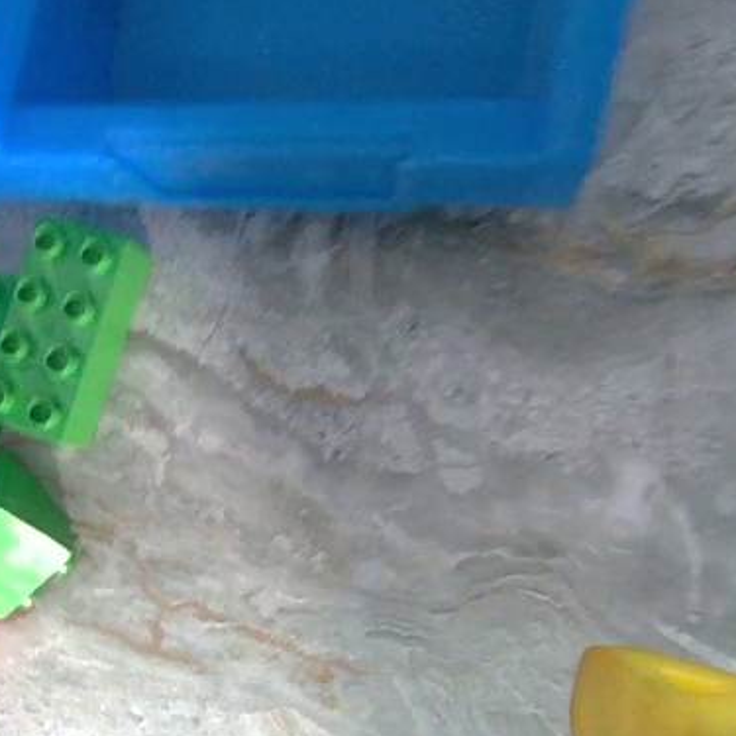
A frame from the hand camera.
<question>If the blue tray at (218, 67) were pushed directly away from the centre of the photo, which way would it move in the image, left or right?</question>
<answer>left</answer>
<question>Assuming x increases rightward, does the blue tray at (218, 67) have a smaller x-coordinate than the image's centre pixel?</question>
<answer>yes</answer>
